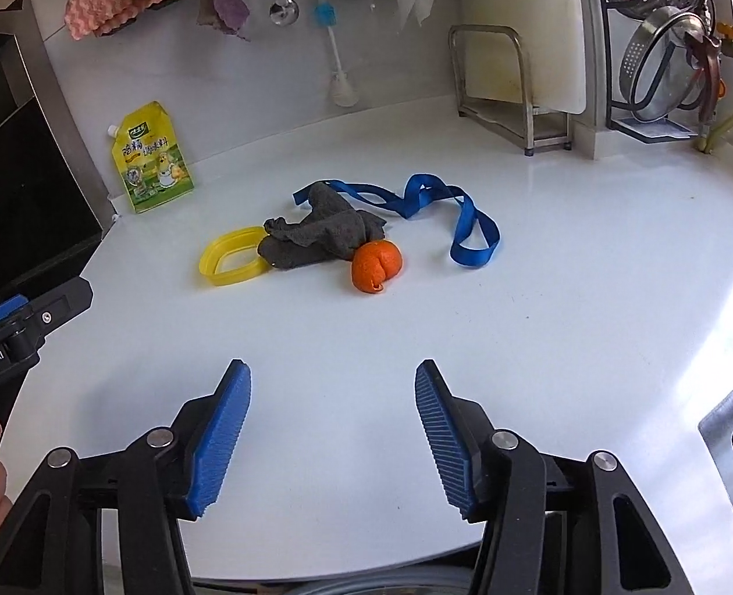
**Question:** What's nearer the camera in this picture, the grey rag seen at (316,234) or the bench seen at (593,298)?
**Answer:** the bench

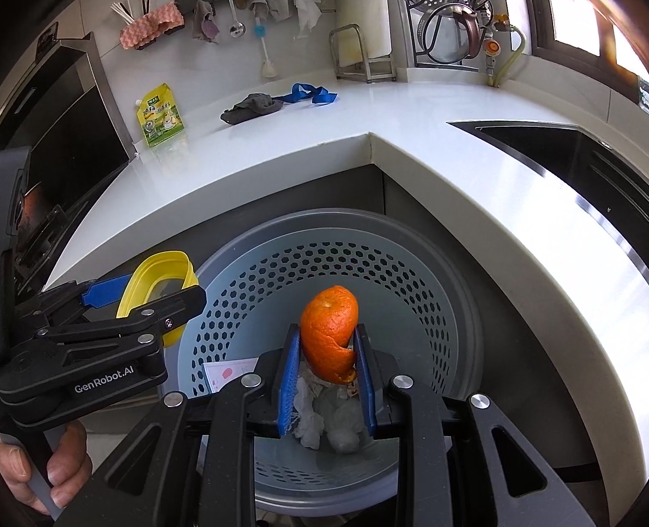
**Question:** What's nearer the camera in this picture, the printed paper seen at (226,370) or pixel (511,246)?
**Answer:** pixel (511,246)

